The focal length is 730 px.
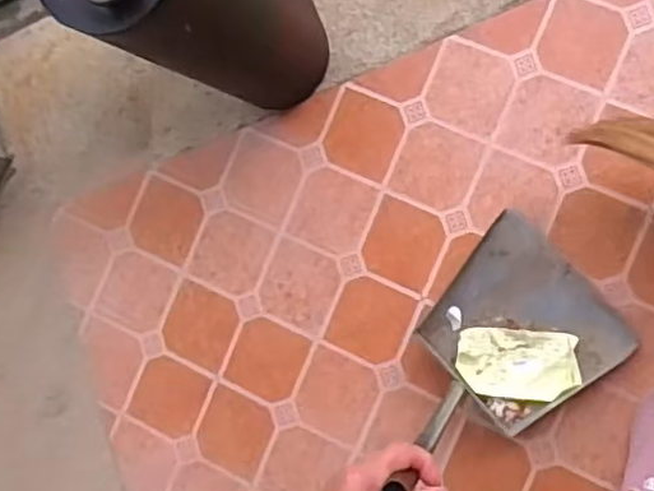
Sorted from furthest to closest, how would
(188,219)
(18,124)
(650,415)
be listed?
(18,124) → (188,219) → (650,415)

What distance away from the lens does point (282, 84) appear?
1.28 metres

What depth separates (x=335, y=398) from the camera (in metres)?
1.25

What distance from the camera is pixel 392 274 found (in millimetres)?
1244

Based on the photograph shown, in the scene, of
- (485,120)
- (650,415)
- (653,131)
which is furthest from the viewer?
(485,120)

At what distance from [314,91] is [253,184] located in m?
0.20

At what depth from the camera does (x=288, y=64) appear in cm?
127.1

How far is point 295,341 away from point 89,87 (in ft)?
2.11

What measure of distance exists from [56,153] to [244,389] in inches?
23.69

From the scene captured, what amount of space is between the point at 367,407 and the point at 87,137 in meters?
0.75

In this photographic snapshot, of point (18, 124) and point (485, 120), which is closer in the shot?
point (485, 120)

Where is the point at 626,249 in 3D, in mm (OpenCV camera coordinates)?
(475, 6, 1097)

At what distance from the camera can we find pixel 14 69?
5.024 ft

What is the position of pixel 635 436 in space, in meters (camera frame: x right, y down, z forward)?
(0.483, 0.300, 1.089)

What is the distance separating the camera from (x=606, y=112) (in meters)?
1.12

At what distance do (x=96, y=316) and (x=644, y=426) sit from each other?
981 millimetres

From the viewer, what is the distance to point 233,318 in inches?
52.42

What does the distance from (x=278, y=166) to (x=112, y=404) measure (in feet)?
1.70

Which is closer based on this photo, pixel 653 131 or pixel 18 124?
pixel 653 131

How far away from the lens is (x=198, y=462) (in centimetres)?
134.1

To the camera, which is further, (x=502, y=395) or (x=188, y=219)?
(x=188, y=219)

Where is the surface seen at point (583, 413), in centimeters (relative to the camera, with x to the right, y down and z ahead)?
(41.1, 27.0, 112.6)

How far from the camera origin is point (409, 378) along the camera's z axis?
47.89 inches
